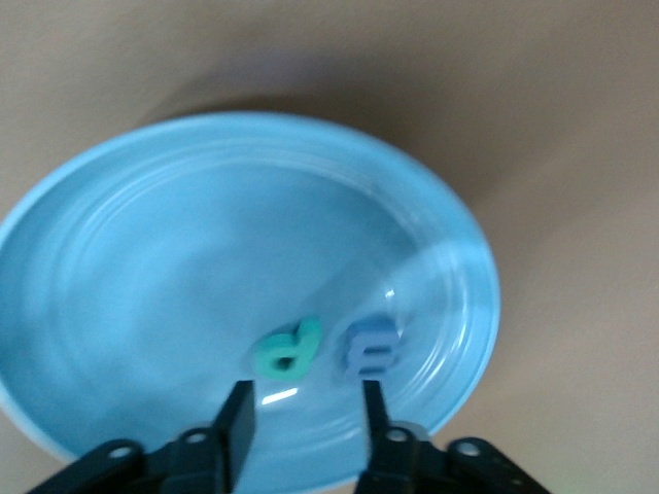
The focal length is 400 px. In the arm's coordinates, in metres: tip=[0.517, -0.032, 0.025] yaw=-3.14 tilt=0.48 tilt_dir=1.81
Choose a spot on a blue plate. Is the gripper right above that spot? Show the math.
Blue plate: pixel (181, 242)
Going straight down, the gripper lands at: (303, 358)
Gap right in the image ≈ -0.042 m
Gap up in the image ≈ 0.065 m
Image right, in the arm's axes = (cos(yaw), sin(yaw)) = (cos(-3.14), sin(-3.14)) = (-1.000, -0.002)
Image up, in the arm's axes = (-sin(yaw), cos(yaw)) = (0.002, -1.000)
Move = gap right × image right + gap up × image up = -0.042 × (-1.000, -0.002) + 0.065 × (0.002, -1.000) = (0.042, -0.065) m
Target = tip + move = (0.517, -0.032) + (0.042, -0.065) = (0.559, -0.097) m
Distance to move = √(0.042² + (-0.065)²) = 0.077 m
Lined up (within 0.02 m)? 0.077 ≥ 0.02, so no
